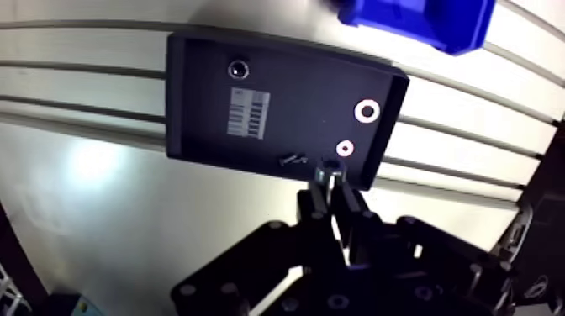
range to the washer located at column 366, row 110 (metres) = 0.30
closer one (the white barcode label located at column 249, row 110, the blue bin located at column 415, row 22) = blue bin
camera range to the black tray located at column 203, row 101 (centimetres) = 30
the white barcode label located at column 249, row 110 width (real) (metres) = 0.04
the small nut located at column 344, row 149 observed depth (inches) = 13
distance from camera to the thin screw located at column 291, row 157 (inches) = 13
